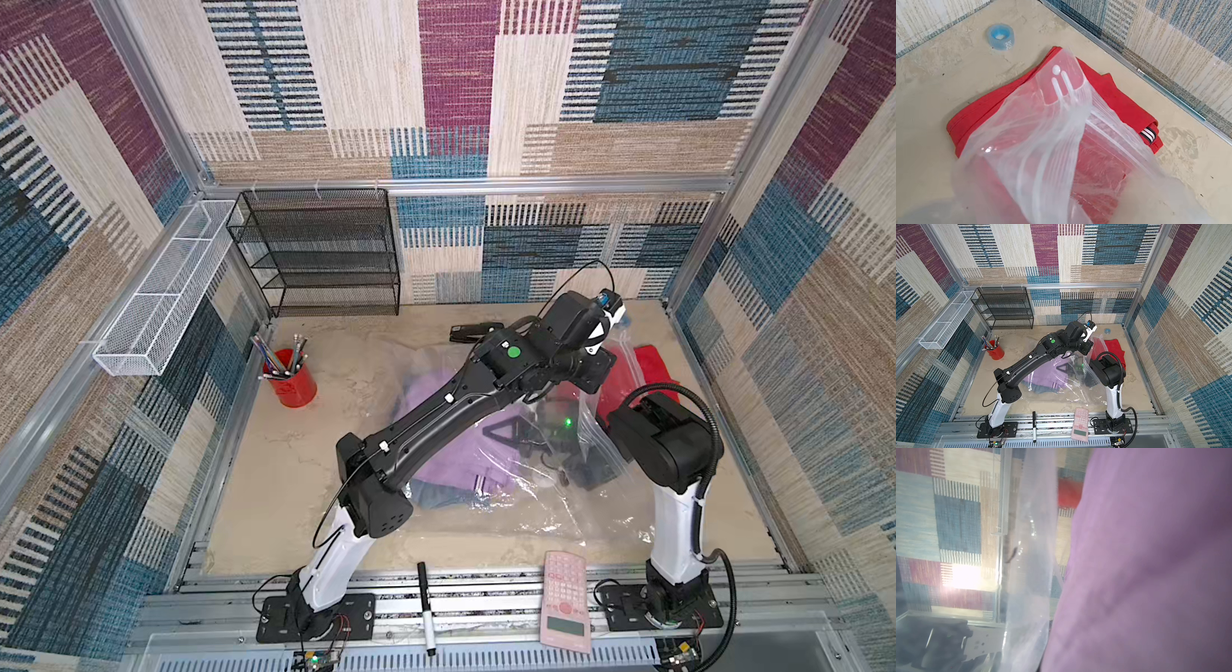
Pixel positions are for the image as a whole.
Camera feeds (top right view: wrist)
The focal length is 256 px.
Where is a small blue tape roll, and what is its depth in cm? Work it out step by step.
Pixel: (999, 37)
Opposite edges: (986, 37), (1014, 37)
Apparent size = 1014 − 986 = 28 px
Actual size ≈ 5.4 cm
Distance = focal length × actual size / apparent size = 256 × 5.4 / 28 = 49.4 cm
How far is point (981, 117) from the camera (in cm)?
41.5
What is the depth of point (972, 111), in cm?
41.4
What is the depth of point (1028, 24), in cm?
56.7
